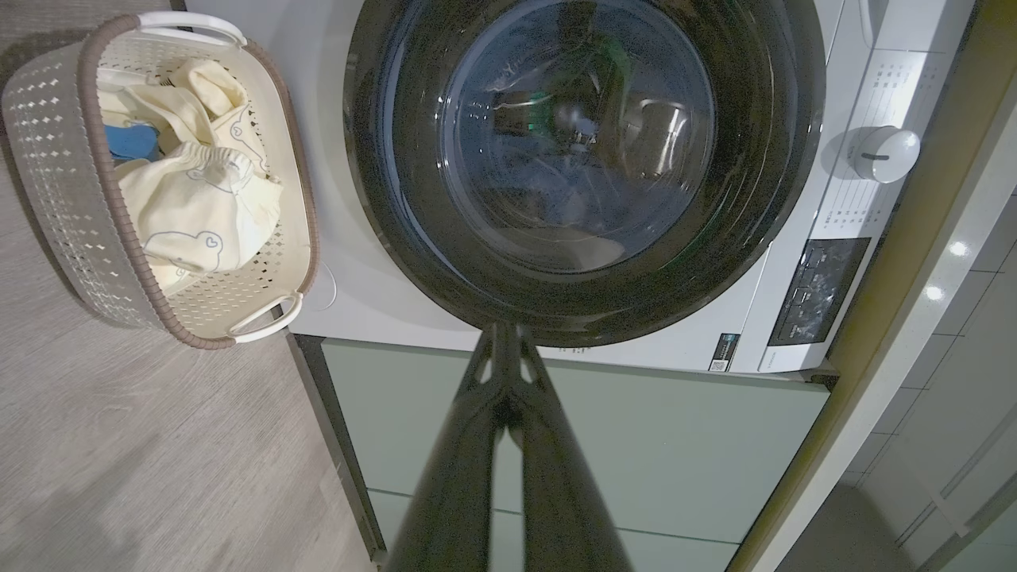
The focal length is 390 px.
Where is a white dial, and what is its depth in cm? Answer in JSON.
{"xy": [881, 150], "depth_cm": 36.5}
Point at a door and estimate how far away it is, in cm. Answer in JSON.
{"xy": [580, 175], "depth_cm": 46.1}
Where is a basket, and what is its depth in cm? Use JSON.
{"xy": [94, 238], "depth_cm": 30.3}
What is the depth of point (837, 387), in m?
0.51
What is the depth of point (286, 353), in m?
0.68
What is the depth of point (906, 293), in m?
0.44
